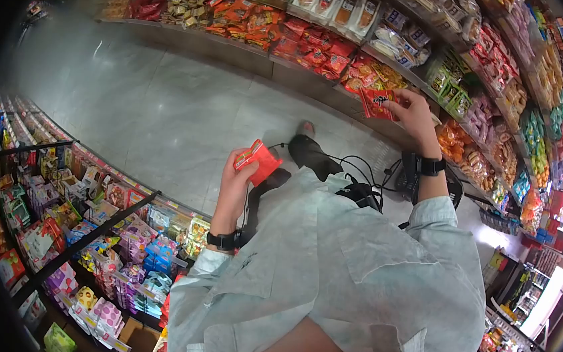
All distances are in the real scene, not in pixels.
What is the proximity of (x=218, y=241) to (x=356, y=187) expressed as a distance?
12.88 inches

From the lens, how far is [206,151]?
142.5 cm

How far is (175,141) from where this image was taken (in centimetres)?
136.7

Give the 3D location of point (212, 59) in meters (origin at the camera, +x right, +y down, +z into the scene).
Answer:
(-0.530, -0.857, 1.285)

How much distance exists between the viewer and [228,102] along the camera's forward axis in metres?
1.335

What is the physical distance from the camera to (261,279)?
0.858ft

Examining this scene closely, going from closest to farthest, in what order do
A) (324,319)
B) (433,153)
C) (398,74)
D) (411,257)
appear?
1. (324,319)
2. (411,257)
3. (433,153)
4. (398,74)

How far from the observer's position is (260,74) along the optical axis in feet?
4.162

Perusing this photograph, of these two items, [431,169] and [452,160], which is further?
[452,160]

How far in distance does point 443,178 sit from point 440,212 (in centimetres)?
7.1

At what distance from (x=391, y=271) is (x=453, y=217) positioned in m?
0.207

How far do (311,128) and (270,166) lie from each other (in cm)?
95.1

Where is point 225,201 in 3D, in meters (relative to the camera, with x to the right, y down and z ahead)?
(-0.112, 0.051, 0.396)

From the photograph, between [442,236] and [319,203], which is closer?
[442,236]

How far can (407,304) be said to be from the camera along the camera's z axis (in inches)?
6.72

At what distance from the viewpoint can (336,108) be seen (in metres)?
1.400

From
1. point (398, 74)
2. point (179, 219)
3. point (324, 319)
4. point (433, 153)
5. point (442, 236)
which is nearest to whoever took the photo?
point (324, 319)

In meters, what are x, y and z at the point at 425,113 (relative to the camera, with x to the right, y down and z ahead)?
(0.294, -0.128, 0.331)

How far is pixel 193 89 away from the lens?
4.255ft

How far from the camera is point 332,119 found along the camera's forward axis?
1.427m

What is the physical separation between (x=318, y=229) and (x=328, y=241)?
0.046 meters

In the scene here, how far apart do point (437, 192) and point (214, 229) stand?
0.465 meters
